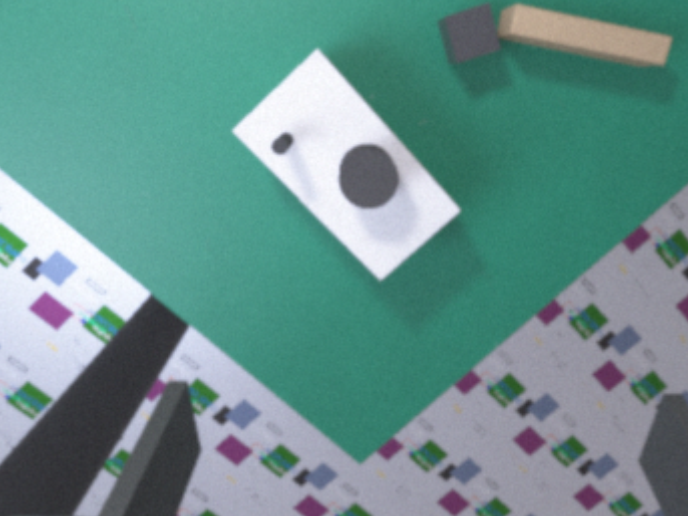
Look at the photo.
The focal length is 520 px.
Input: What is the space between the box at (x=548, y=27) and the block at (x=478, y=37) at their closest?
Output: 7 mm.
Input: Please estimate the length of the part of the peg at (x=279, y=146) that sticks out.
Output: 31 mm.
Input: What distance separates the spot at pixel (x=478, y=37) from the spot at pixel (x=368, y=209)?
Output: 124 mm.
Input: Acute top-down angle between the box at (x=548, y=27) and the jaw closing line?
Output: 8 degrees.
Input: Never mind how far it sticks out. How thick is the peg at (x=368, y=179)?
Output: 32 mm.
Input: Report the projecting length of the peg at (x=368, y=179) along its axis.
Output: 25 mm.
